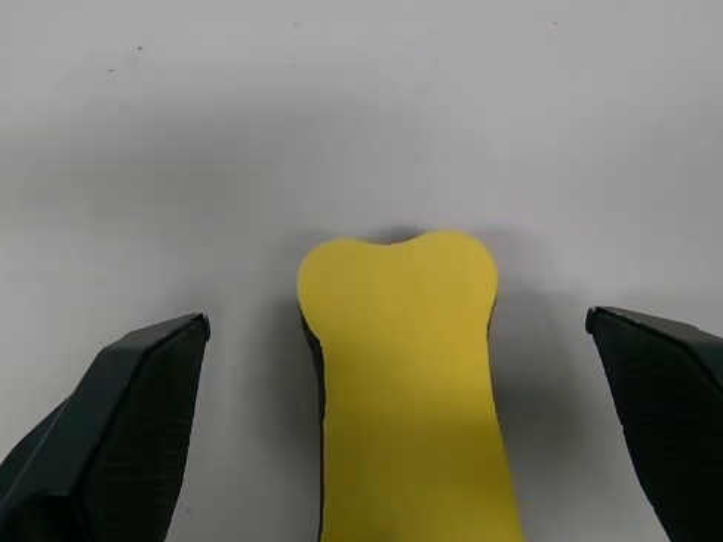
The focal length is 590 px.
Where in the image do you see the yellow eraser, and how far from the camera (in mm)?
[417, 418], 91 mm

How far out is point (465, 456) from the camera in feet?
0.29

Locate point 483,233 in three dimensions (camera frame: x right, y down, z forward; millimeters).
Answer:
(26, -8, 127)

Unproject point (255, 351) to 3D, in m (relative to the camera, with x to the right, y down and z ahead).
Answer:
(-0.021, 0.016, 0.116)

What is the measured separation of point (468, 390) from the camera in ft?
0.31

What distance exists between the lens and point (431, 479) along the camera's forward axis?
87mm

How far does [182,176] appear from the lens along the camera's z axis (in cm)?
13.1

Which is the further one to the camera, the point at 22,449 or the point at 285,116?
the point at 285,116

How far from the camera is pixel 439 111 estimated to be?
138 mm

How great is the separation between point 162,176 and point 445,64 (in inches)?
2.85

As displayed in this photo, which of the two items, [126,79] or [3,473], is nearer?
[3,473]

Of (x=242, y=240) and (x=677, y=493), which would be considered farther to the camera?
(x=242, y=240)

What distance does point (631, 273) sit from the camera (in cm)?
12.2

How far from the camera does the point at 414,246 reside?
0.10 m

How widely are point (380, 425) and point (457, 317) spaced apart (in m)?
0.02

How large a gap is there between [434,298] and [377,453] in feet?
0.09

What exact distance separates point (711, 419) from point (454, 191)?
72mm

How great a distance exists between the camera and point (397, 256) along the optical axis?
0.10 meters
